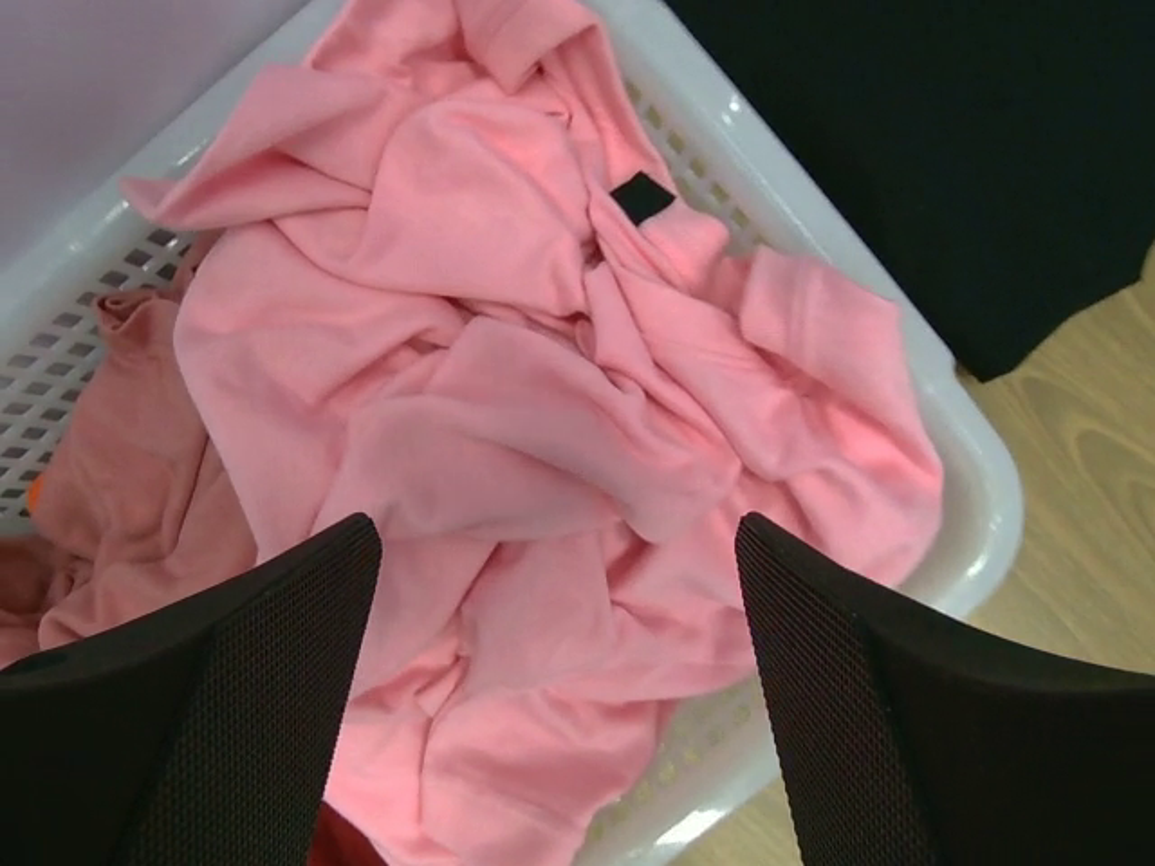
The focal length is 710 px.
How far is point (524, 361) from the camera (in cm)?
19.6
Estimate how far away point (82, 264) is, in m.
0.21
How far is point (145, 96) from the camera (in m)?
0.20
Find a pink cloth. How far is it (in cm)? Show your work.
Position in the image: (435, 338)
Edges: (235, 115), (723, 685)
Size in the image = sqrt((723 - 235)^2 + (685 - 115)^2) = 750 px
Real size ≈ 21.9 cm
Depth = focal length * real size / size in the image = 710 * 21.9 / 750 = 20.7 cm
